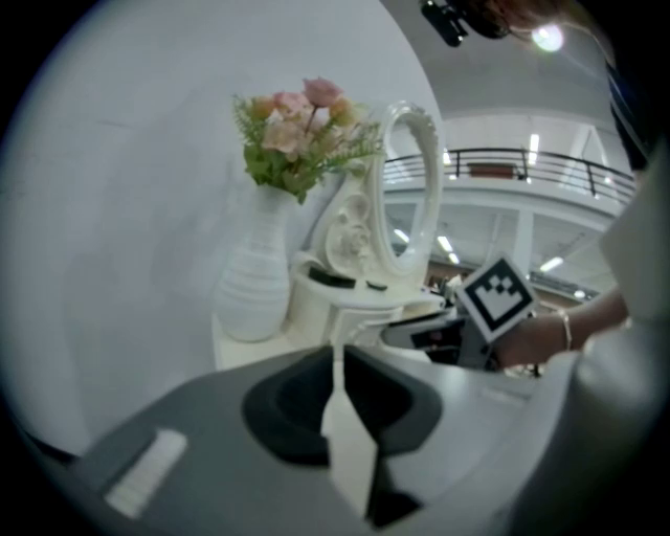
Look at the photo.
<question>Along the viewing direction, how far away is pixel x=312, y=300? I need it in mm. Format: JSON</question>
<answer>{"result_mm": 225}</answer>
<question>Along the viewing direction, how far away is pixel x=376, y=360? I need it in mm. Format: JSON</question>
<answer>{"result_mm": 79}</answer>
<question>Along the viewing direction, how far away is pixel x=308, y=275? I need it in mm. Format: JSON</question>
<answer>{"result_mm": 266}</answer>
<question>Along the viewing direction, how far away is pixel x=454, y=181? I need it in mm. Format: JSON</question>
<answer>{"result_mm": 2163}</answer>
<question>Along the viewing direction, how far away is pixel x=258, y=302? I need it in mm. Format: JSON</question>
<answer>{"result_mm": 177}</answer>
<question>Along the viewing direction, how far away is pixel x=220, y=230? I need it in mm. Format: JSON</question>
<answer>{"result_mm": 211}</answer>
